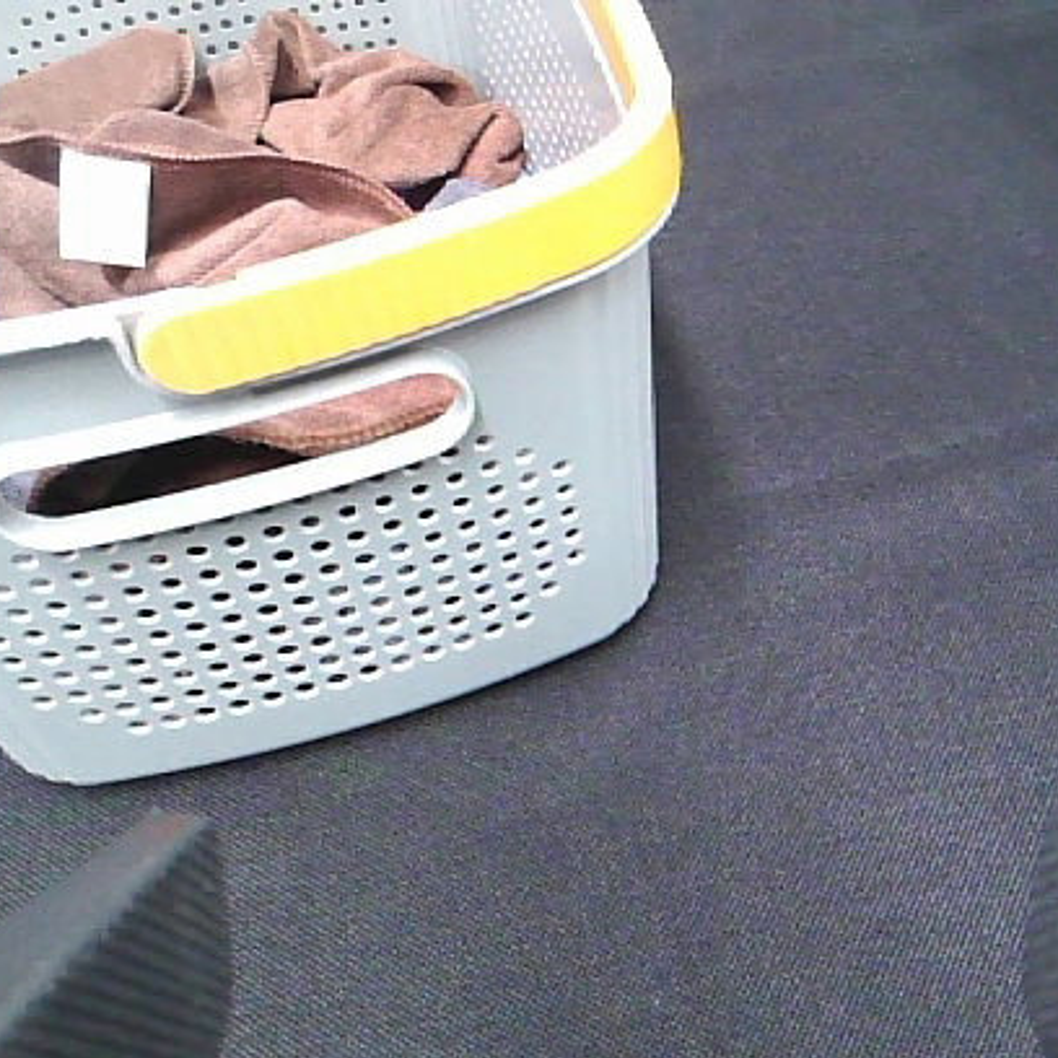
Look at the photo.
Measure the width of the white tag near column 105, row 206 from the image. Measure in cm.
2.8 cm
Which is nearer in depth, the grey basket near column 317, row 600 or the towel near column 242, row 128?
The grey basket is closer to the camera.
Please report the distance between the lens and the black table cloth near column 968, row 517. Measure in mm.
Approximately 475 mm.
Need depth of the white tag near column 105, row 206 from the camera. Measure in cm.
41.4 cm from the camera.
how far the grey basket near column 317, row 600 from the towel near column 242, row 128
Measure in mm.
309 mm or so.
